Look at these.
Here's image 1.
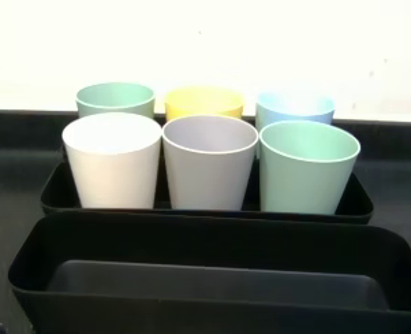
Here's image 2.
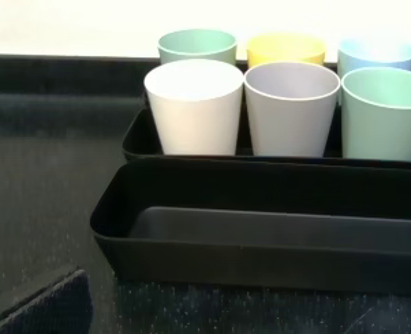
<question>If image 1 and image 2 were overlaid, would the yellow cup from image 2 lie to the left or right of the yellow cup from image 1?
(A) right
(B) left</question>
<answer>(A)</answer>
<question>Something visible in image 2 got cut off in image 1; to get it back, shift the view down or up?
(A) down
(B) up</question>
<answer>(A)</answer>
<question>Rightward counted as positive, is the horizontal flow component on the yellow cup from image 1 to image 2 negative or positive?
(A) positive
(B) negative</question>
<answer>(A)</answer>
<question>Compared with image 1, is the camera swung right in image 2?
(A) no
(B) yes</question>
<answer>(A)</answer>
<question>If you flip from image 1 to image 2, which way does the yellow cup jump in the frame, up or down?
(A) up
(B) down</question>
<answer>(A)</answer>
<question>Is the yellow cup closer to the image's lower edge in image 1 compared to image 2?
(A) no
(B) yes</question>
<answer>(B)</answer>
